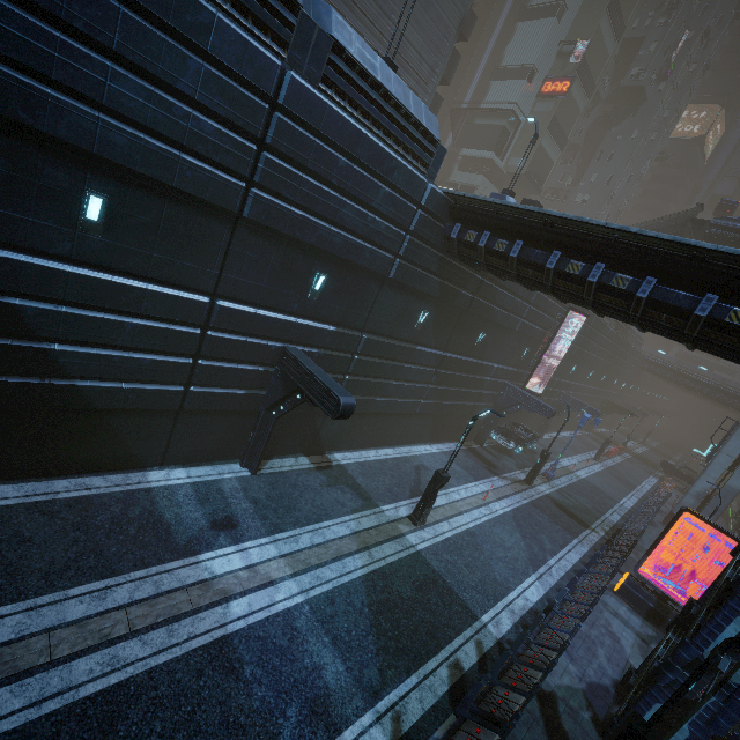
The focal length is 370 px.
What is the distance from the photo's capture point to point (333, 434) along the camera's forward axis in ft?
55.2

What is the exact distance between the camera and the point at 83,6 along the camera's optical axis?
6.50m

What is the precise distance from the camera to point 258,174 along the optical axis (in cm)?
955

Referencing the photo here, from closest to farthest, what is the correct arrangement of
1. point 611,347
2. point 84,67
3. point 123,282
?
point 84,67
point 123,282
point 611,347

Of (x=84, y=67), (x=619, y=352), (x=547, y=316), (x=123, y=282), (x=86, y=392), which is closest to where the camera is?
(x=84, y=67)

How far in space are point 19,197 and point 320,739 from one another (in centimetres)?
1217

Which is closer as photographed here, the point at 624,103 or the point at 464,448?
the point at 464,448

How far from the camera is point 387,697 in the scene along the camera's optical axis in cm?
848

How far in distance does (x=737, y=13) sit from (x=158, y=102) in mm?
80712

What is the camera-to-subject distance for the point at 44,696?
6.25m

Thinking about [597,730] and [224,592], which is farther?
[597,730]

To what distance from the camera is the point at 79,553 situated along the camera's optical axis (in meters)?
8.59

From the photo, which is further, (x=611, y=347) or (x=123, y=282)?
(x=611, y=347)

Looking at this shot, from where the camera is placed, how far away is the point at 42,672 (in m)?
6.54

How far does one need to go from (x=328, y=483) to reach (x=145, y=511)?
660 centimetres

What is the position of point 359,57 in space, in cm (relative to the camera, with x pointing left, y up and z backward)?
(30, 868, -1027)

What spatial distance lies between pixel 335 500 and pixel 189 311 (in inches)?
338

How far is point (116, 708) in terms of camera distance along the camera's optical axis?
255 inches

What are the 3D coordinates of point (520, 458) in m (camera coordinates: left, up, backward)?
(-11.30, -6.63, -27.72)

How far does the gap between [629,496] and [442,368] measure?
22637 millimetres

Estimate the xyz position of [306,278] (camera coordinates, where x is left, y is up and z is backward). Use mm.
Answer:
(2065, 3012, -12125)

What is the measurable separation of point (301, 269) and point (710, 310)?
11.0 meters

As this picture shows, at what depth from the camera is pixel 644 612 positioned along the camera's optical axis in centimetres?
1538
